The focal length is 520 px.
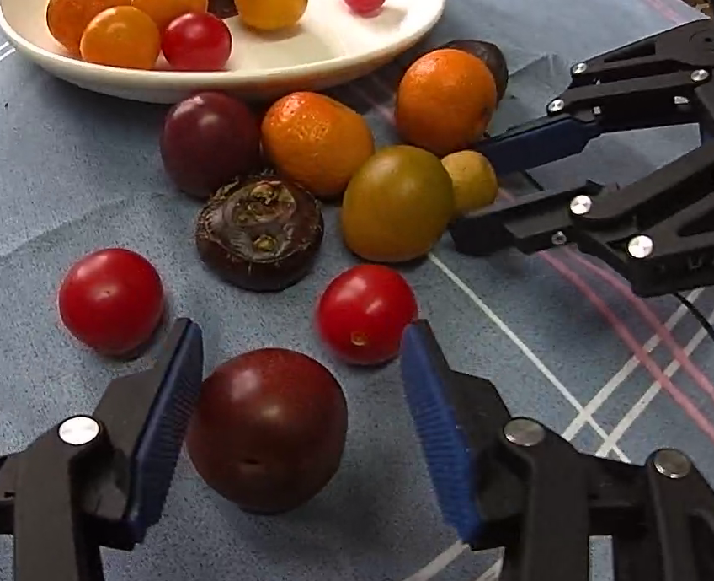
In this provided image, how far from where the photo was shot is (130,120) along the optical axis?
19.8 centimetres

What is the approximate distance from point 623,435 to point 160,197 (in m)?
0.19

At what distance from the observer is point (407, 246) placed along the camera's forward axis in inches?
6.66

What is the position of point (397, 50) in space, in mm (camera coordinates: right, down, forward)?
(19, -102, 205)

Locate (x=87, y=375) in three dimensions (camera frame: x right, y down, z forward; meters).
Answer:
(-0.080, 0.028, 0.141)

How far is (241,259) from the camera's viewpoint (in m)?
0.16

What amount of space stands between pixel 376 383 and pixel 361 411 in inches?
0.41

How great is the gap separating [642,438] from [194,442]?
0.14 metres

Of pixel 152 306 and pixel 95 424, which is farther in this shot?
pixel 152 306

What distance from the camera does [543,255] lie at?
0.19 meters

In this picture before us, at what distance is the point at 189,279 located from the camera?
16.4 cm

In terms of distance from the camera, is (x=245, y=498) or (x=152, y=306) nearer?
(x=245, y=498)

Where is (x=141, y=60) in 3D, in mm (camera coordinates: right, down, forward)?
(-89, -94, 186)

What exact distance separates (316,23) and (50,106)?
0.486 ft

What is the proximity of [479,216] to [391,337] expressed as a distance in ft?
0.19

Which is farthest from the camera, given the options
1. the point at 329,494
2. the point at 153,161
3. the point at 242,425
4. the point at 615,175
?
the point at 615,175

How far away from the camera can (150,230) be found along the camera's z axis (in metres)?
0.17

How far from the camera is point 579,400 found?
161 mm

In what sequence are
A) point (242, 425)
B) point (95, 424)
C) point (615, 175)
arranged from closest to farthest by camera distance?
point (95, 424)
point (242, 425)
point (615, 175)

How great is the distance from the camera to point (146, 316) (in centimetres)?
14.0

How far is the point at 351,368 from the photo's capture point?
0.520ft
